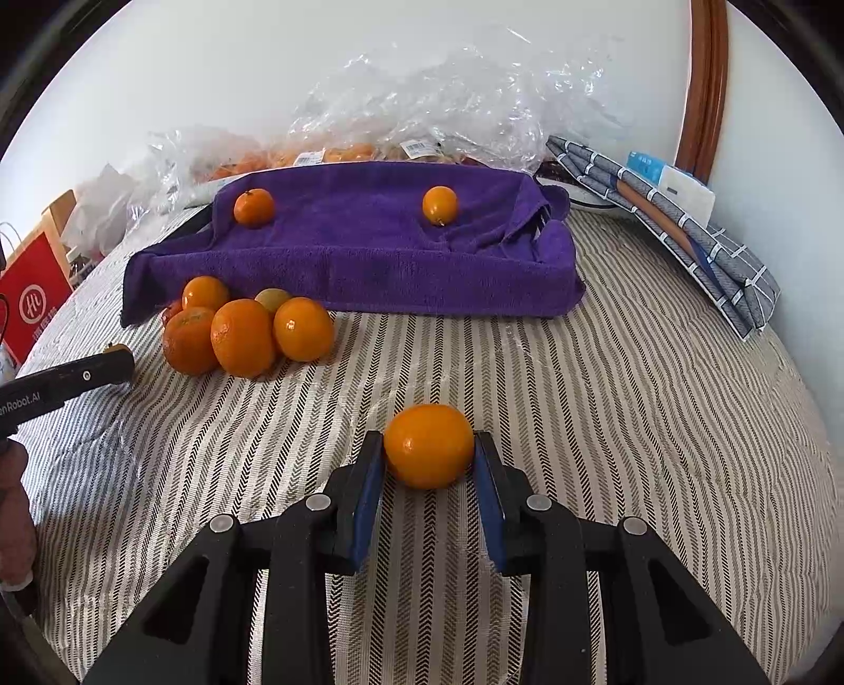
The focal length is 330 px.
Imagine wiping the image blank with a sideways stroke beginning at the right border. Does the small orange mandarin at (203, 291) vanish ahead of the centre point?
no
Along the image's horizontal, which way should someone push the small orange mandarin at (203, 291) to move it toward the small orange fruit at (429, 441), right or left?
right
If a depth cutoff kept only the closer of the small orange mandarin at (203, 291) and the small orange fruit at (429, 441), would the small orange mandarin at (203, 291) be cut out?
yes
